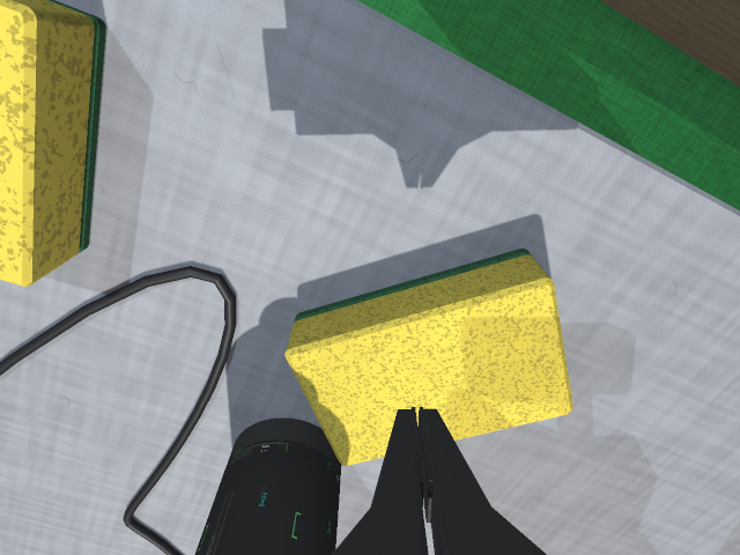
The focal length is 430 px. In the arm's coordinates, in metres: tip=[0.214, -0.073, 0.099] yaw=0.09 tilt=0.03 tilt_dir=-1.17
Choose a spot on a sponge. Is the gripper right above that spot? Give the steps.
Sponge: pixel (435, 355)
Spot straight below the gripper: (397, 276)
Offset right in the picture ≈ 0.013 m
Offset up in the picture ≈ -0.019 m
Picture right, in the arm's axes = (cos(yaw), sin(yaw)) = (cos(0.09), sin(0.09)) = (0.996, 0.090)
Picture up, in the arm's axes = (-sin(yaw), cos(yaw)) = (-0.090, 0.996)
Move = offset right × picture right + offset up × picture up = 0.013 × (0.996, 0.090) + (-0.019) × (-0.090, 0.996) = (0.015, -0.018) m
Goal = tip + move = (0.214, -0.073) + (0.015, -0.018) = (0.229, -0.091) m
Length of the move = √(0.015² + (-0.018)²) = 0.023 m
Lined up (within 0.02 m)? 0.023 ≥ 0.02, so no
